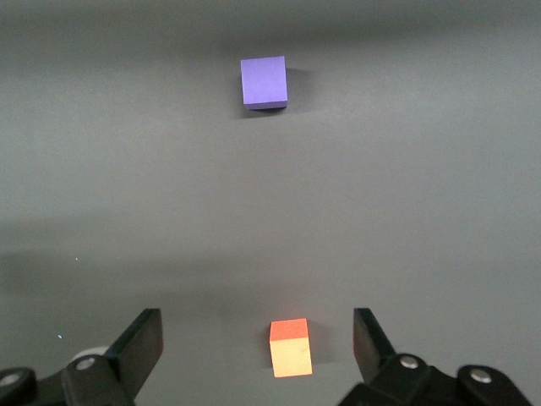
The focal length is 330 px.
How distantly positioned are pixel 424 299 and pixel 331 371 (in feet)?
0.670

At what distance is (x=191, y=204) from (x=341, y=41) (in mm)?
345

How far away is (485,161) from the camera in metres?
0.508

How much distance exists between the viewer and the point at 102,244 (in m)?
0.555

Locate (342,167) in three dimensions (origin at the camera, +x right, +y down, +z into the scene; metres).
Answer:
(0.111, -0.058, 0.519)

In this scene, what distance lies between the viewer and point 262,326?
56.5 cm

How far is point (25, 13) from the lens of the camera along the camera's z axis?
19.84 inches

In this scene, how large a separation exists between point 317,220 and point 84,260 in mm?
405

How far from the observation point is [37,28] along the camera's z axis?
1.661 ft

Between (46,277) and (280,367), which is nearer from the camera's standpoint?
(280,367)

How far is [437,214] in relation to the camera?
52.4 cm

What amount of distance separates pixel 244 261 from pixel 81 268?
28.5 centimetres

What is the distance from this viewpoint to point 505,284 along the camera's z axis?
53.6cm

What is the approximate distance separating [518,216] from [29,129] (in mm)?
805

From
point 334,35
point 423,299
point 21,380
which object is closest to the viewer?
point 21,380

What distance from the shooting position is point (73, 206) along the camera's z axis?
0.546 metres

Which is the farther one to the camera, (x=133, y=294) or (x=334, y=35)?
(x=133, y=294)

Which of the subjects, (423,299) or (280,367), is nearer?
(280,367)

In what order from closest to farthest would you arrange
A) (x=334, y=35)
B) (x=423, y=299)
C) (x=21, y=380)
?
(x=21, y=380) < (x=334, y=35) < (x=423, y=299)

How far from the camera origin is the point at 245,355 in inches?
22.62

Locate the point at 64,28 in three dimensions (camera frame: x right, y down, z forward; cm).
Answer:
(-32.4, -27.4, 50.5)

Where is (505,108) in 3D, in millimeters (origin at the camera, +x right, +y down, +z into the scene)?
(357, -146, 496)

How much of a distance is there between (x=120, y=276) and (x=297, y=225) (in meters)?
0.317
